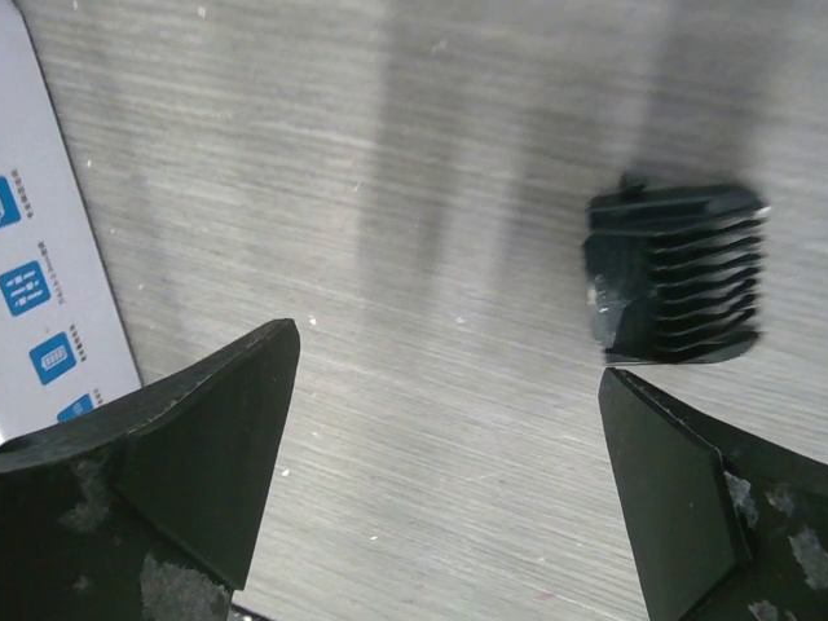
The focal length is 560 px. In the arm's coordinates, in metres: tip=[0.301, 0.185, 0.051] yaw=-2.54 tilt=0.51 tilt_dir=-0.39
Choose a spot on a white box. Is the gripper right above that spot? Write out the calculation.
White box: at (3, 271)
Going straight down, the gripper lands at: (478, 316)
Error right in the picture ≈ -0.152 m
Error up in the picture ≈ 0.012 m
Picture right, in the arm's axes = (cos(yaw), sin(yaw)) = (cos(-2.54), sin(-2.54)) = (-0.824, -0.566)
Picture up, in the arm's axes = (-sin(yaw), cos(yaw)) = (0.566, -0.824)
Move = error right · picture right + error up · picture up = -0.152 · (-0.824, -0.566) + 0.012 · (0.566, -0.824) = (0.132, 0.076) m
New position = tip + move = (0.301, 0.185) + (0.132, 0.076) = (0.433, 0.261) m
Length of the move = √(0.132² + 0.076²) = 0.152 m
Lined up (within 0.02 m)? 0.152 ≥ 0.02, so no
